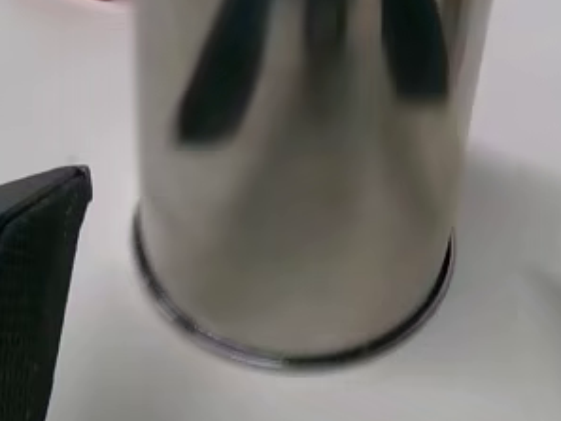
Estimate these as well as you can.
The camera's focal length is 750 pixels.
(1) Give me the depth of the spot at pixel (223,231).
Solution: 4.2 inches
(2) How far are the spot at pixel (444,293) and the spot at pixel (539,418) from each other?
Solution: 1.0 inches
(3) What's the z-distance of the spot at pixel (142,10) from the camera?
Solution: 3.8 inches
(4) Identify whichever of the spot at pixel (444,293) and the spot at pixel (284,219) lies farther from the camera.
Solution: the spot at pixel (444,293)
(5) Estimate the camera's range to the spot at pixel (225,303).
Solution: 4.6 inches
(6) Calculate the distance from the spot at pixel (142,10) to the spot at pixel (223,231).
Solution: 1.3 inches
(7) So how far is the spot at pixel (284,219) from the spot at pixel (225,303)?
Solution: 0.8 inches
